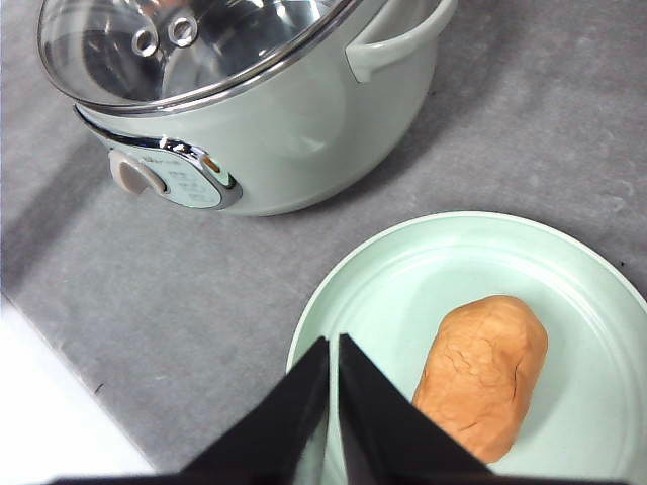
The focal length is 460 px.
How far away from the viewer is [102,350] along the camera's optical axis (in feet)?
1.144

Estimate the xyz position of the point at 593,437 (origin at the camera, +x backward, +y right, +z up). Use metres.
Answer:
(-0.232, 0.132, -0.099)

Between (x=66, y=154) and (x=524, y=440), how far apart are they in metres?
0.465

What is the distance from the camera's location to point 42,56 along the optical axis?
27.3 centimetres

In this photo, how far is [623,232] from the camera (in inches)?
10.70

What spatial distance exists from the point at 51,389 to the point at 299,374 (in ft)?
1.089

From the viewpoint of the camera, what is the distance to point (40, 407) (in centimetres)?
34.4

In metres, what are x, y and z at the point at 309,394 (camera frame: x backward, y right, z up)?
(-0.091, -0.004, -0.031)

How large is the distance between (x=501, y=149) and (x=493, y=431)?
0.191 meters

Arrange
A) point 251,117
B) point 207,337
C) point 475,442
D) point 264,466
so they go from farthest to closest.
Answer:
1. point 207,337
2. point 251,117
3. point 475,442
4. point 264,466

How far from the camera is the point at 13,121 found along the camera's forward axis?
50.9 centimetres

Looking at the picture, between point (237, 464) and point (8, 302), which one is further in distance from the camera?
point (8, 302)

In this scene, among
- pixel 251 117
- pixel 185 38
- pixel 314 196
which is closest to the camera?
pixel 251 117

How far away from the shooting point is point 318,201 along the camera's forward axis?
316mm

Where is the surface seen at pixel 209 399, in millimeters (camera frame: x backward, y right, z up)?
(-307, -82, -106)

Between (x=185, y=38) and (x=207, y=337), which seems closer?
(x=207, y=337)

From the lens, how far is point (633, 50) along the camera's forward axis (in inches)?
12.48

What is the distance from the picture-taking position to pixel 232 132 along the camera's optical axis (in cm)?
24.3

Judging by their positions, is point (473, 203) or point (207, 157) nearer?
point (207, 157)

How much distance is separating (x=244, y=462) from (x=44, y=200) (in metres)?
0.458

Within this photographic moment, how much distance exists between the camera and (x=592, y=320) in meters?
0.250

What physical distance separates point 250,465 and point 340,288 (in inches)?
8.74

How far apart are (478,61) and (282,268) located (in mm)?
217
